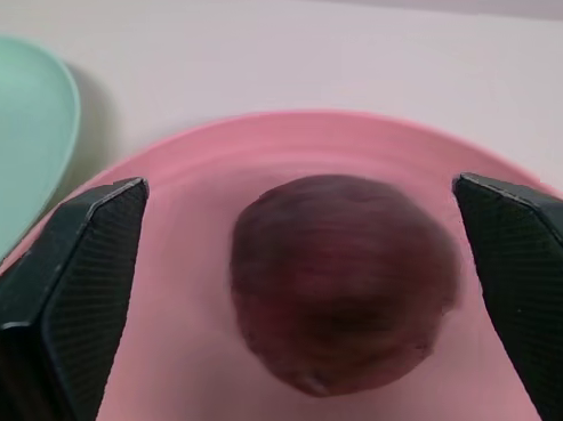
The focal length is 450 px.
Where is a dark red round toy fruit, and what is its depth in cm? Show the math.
Location: (342, 280)
Edge pixels: (344, 175), (344, 394)
Size in the image = 394 − 175 = 219 px
True size ≈ 5.4 cm
Depth = focal length × true size / size in the image = 450 × 5.4 / 219 = 11.1 cm
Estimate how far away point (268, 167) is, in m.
0.181
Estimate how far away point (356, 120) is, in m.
0.178
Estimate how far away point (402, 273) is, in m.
0.105
